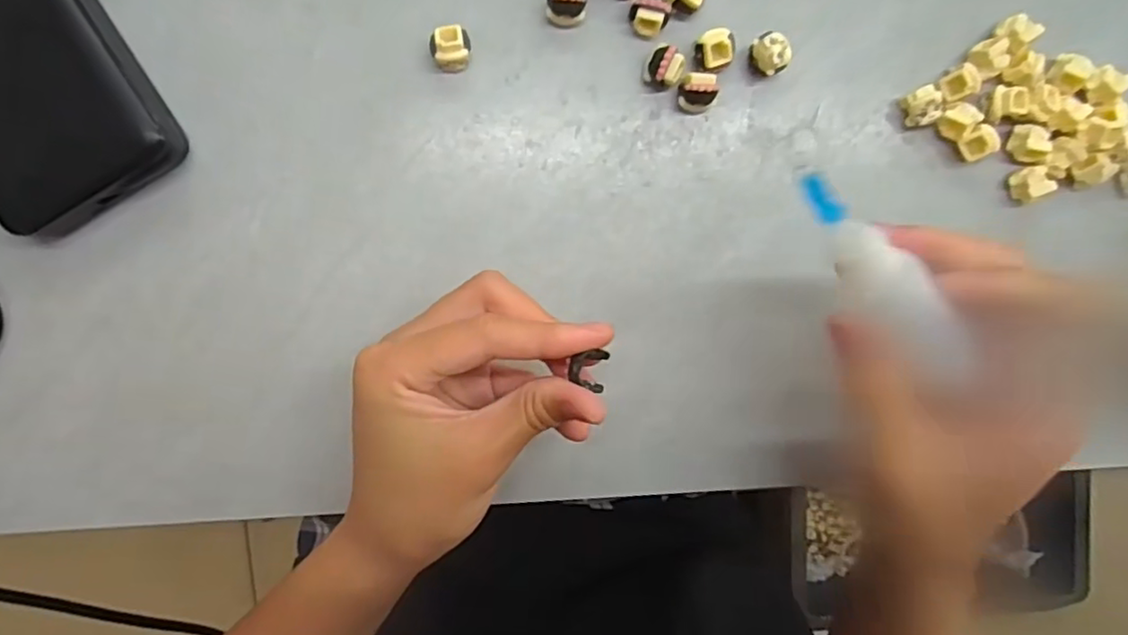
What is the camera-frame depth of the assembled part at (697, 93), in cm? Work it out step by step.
Opposite edges: (697, 71), (697, 114)
Real span across the view ≈ 1.8 cm
Span in the image = 114 − 71 = 43 px
Focal length ≈ 640 px
Depth = focal length × real span ÷ span in the image = 640 × 1.8 ÷ 43 = 26.8 cm
